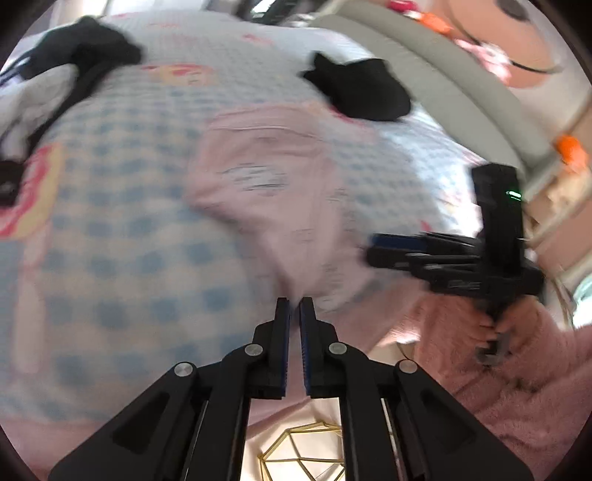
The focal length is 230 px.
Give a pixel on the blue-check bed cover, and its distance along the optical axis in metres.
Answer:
(111, 222), 0.110 metres

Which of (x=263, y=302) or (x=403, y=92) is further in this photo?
(x=403, y=92)

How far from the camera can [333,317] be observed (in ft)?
0.555

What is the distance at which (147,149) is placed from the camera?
151 millimetres

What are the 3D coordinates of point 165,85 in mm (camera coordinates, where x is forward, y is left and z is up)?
(230, 179, 229)

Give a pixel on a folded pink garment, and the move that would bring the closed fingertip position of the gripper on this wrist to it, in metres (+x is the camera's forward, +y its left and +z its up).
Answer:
[278, 178], offset (0.036, 0.009, 0.085)

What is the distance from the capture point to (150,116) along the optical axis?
0.556ft

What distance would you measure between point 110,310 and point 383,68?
79.6cm

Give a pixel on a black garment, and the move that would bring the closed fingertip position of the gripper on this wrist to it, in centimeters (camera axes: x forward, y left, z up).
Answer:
(363, 89), offset (31.8, -17.9, 42.1)

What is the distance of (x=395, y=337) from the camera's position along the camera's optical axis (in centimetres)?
51.0

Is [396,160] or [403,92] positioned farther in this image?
[403,92]

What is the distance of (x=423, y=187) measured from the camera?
1.253ft

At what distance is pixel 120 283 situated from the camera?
0.096m

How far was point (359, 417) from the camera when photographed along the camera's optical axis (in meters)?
0.046

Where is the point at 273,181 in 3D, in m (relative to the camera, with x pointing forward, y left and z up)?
(0.163, 0.012, 0.047)

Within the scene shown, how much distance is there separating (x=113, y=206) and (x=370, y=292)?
0.739ft

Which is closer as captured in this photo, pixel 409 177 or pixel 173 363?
pixel 173 363

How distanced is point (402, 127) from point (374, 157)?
292 mm

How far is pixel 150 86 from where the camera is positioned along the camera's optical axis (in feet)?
0.707

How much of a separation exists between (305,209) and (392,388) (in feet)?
0.427
